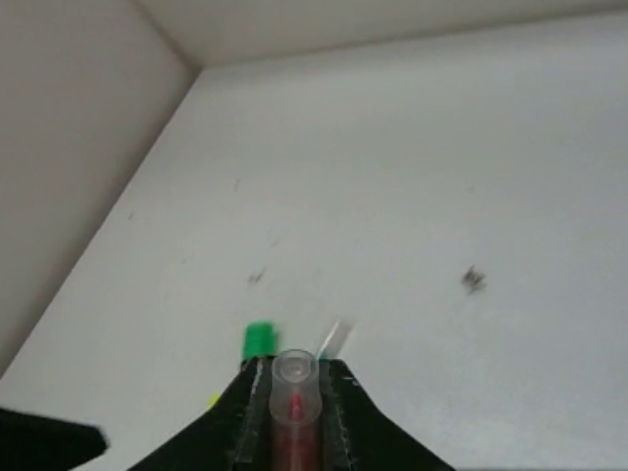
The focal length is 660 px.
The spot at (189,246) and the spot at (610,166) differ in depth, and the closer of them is the spot at (610,166).
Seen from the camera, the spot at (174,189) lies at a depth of 71.7 centimetres.
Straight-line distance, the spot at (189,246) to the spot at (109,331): 11.3 centimetres.
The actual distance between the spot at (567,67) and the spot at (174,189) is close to 40.7 centimetres.
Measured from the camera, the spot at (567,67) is 51.8 centimetres away.
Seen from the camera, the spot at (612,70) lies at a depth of 49.2 centimetres.
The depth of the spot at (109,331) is 62.7 centimetres.
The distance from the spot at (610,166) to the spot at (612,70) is 9.1 centimetres.
